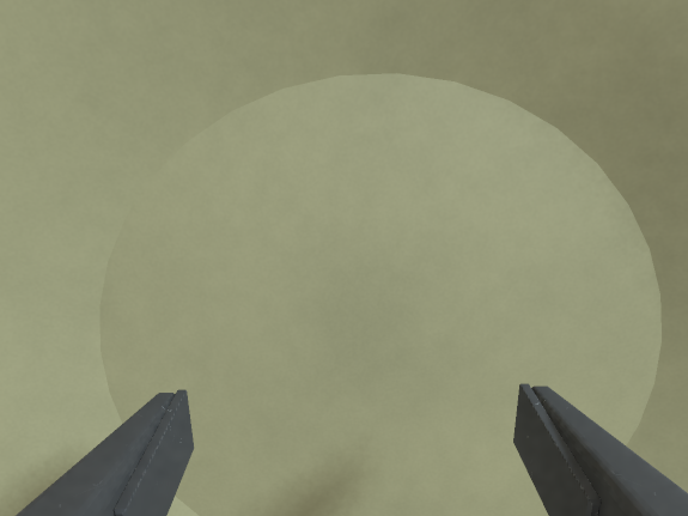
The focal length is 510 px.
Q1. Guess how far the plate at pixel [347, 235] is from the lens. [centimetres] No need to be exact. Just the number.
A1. 11

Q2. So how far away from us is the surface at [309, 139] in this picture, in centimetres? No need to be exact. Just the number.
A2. 10

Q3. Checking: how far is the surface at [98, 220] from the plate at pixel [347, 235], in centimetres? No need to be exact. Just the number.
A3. 5

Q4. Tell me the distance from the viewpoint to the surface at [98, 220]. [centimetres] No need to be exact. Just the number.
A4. 11

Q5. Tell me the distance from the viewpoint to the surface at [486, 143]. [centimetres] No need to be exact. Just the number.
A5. 10

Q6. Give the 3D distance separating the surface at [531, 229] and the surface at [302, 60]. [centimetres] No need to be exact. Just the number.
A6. 6

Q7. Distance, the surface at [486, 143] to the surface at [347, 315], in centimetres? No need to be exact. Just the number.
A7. 5

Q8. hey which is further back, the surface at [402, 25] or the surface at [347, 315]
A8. surface at [347, 315]

